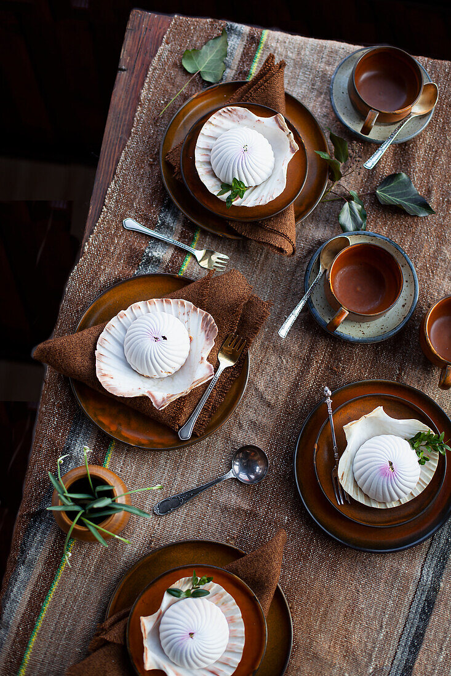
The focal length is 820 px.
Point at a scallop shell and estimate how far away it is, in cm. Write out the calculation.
Location: (140, 383)
Edges: (96, 372), (216, 335)
Apparent size = sqrt((216 - 96)^2 + (372 - 335)^2) = 126 px
Real size ≈ 14.1 cm
Depth = focal length * real size / apparent size = 820 * 14.1 / 126 = 91.8 cm
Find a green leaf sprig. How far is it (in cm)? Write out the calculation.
Location: (91, 504)
Edges: (53, 487), (147, 518)
Apparent size = sqrt((147 - 53)^2 + (518 - 487)^2) = 99 px
Real size ≈ 10.6 cm
Depth = focal length * real size / apparent size = 820 * 10.6 / 99 = 87.8 cm
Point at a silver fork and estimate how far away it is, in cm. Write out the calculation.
Location: (334, 474)
Edges: (327, 387), (341, 504)
Apparent size = sqrt((341 - 327)^2 + (504 - 387)^2) = 118 px
Real size ≈ 13.3 cm
Depth = focal length * real size / apparent size = 820 * 13.3 / 118 = 92.4 cm
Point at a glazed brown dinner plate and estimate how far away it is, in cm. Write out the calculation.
Location: (122, 413)
Edges: (121, 282), (162, 448)
Apparent size = sqrt((162 - 121)^2 + (448 - 282)^2) = 171 px
Real size ≈ 19.8 cm
Depth = focal length * real size / apparent size = 820 * 19.8 / 171 = 94.9 cm
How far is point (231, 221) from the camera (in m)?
0.977
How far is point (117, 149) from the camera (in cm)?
103.6
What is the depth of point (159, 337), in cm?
89.3
